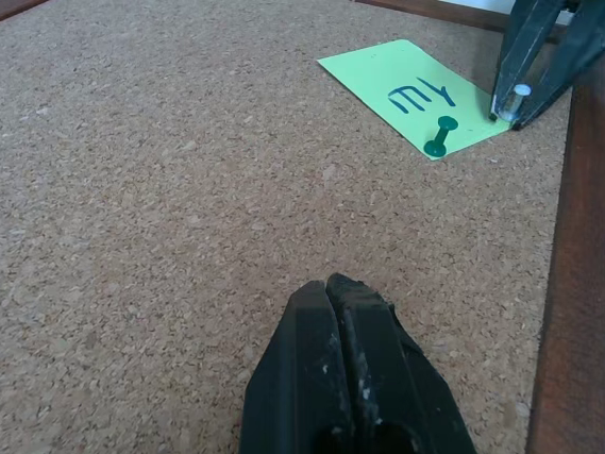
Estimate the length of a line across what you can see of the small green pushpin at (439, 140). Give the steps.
Actual span ≈ 1.4 cm
Endpoints: (432, 156), (451, 117)
Span in pixels = √((451 - 432)² + (156 - 117)²) = 43 px
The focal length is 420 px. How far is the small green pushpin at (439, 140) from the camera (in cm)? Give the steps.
Depth = focal length · actual span / span in pixels = 420 · 1.4 / 43 = 13.7 cm
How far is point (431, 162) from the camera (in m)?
0.142
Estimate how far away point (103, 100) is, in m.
0.160
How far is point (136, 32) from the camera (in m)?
0.197
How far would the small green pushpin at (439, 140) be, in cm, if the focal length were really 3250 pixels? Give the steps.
Depth = focal length · actual span / span in pixels = 3250 · 1.4 / 43 = 105.8 cm
